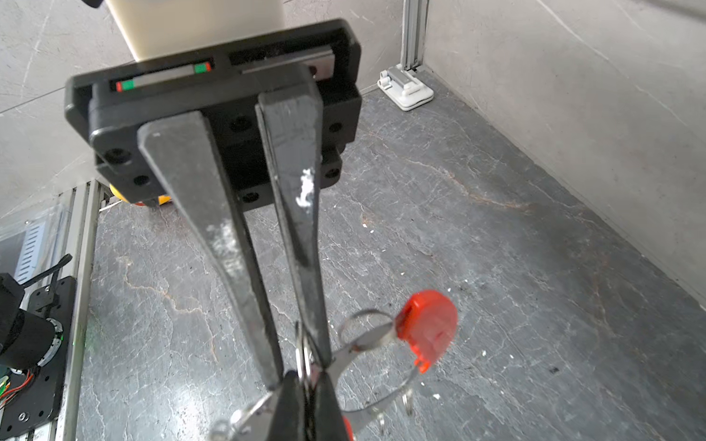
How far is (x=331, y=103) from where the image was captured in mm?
122

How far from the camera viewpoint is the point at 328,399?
0.263ft

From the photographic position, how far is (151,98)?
0.282 feet

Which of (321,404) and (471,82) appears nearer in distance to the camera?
(321,404)

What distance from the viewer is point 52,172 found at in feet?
1.784

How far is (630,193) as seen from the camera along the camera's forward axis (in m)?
0.435

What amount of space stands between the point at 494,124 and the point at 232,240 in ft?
1.897

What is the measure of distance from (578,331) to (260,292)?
1.333 feet

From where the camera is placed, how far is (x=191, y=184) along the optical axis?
0.086 m

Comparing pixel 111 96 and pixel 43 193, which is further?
pixel 43 193

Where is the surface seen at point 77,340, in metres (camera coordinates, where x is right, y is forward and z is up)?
(-0.394, 0.408, -0.162)

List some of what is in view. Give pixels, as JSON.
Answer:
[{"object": "keys", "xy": [427, 328]}]

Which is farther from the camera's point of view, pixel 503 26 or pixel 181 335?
pixel 503 26

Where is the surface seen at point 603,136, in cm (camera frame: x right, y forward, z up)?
(30.4, 43.5, 9.8)

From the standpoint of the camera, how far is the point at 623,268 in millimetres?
418

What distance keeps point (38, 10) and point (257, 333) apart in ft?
2.019

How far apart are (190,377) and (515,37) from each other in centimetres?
62.4

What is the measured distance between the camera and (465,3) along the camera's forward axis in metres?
0.545
